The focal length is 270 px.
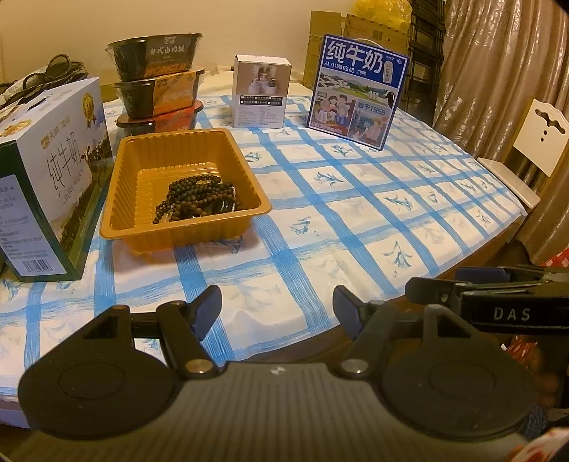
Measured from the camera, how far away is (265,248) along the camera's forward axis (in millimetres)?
359

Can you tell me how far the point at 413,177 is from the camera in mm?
590

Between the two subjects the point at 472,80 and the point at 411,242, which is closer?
the point at 411,242

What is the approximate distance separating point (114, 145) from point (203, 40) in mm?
950

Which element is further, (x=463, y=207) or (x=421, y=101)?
(x=421, y=101)

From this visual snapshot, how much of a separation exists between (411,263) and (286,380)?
38.1cm

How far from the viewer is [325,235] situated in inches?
15.37

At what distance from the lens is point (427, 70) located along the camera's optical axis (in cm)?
156.6

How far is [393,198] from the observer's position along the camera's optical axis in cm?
50.2

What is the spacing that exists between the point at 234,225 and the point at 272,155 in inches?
10.84

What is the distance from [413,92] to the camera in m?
1.649

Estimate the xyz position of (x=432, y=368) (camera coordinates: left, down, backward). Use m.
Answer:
(-0.040, 0.036, -0.051)

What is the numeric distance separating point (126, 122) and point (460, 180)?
2.915 feet

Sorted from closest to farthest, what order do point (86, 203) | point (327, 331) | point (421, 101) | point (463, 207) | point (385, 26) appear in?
point (327, 331) < point (86, 203) < point (463, 207) < point (385, 26) < point (421, 101)

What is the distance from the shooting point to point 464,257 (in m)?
0.403

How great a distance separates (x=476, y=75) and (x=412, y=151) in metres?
1.433

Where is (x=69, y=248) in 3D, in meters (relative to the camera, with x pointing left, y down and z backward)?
(0.257, 0.028, -0.254)

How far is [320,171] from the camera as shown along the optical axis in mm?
539

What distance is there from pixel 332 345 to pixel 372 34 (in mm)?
1167

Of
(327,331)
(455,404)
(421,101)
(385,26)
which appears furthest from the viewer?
(421,101)

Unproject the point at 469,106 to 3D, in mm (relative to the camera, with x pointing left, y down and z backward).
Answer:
(-1455, -894, -1453)

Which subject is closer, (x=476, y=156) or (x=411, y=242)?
(x=411, y=242)

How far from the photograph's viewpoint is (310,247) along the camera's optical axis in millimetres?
368
